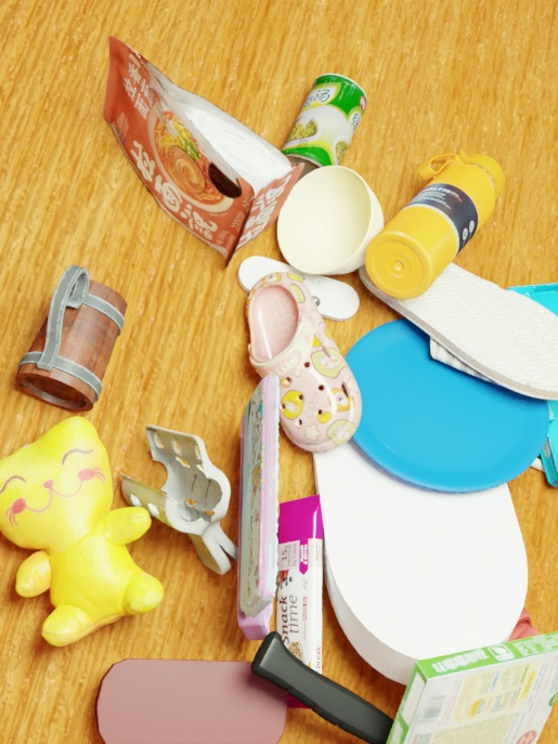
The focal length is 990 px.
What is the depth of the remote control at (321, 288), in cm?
108.0
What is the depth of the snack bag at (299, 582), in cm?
95.4
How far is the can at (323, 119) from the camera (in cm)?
111.4
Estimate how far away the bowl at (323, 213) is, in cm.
107.4
